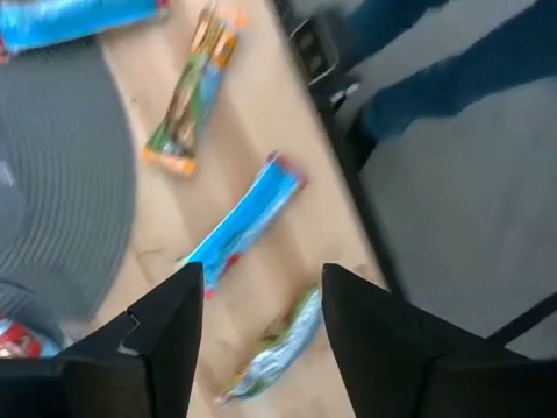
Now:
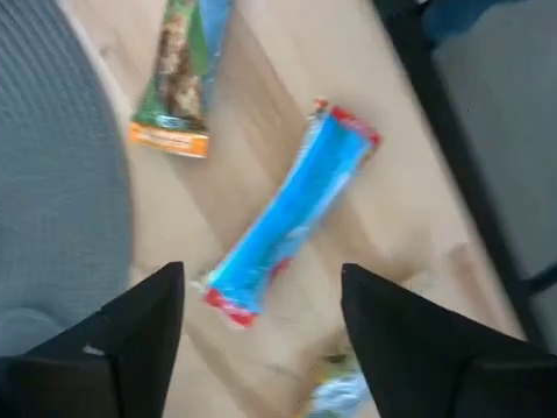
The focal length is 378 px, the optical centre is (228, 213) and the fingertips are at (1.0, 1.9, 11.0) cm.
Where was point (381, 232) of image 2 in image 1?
[306, 243]
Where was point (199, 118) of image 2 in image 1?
[191, 150]
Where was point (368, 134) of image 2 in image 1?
[299, 177]
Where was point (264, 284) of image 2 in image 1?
[221, 269]
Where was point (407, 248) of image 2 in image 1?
[324, 258]
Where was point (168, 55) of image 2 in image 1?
[176, 108]
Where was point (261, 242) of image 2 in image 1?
[221, 240]
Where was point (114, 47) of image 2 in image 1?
[140, 98]
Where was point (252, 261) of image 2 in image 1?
[214, 252]
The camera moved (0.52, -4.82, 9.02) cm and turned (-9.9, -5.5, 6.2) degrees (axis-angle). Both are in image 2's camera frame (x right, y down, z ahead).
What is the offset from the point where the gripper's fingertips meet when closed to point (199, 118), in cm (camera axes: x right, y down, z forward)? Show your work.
Match in image 1: (191, 150)
Lens distortion: small
Corrected for the turn = (191, 150) rotated by (9.9, 5.5, -6.2) degrees = (216, 83)
Disparity in y = 83 - 118 = -35 px
Pixels from centre = 83 - 213 = -130 px
Depth = (focal length * move down - pixels from centre * move ahead) / disparity = (378 * (-4.82) - (-130) * 9.02) / (-35) = (-1821.96 - (-1172.6)) / (-35) = -649.36 / (-35) = 18.6 cm
Right of the camera = (x - centre x) * depth / focal length = (199 - 228) * 18.6 / 378 = -1.4 cm
Down from the camera = (y - centre y) * depth / focal length = (118 - 213) * 18.6 / 378 = -4.7 cm
Offset = (right, down, depth) - fingertips = (-1.4, -4.7, 18.6) - (1.0, 1.9, 11.0) = (-2.4, -6.6, 7.6) cm
Would the fingertips close on that exact spot? no
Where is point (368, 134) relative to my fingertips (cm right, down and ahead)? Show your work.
Match in image 1: (299, 177)
Lens distortion: small
Corrected for the turn = (299, 177) rotated by (9.9, 5.5, -6.2) degrees = (332, 98)
Disparity in x = 332 - 368 = -36 px
Pixels from centre = 332 - 228 = 104 px
Depth = (focal length * move right - pixels from centre * move ahead) / disparity = (378 * 0.52 - 104 * 9.02) / (-36) = (196.56 - 938.08) / (-36) = -741.52 / (-36) = 20.6 cm
Right of the camera = (x - centre x) * depth / focal length = (368 - 228) * 20.6 / 378 = 7.6 cm
Down from the camera = (y - centre y) * depth / focal length = (134 - 213) * 20.6 / 378 = -4.3 cm
Offset = (right, down, depth) - fingertips = (7.6, -4.3, 20.6) - (1.0, 1.9, 11.0) = (6.6, -6.2, 9.6) cm
Would the fingertips close on that exact spot? no
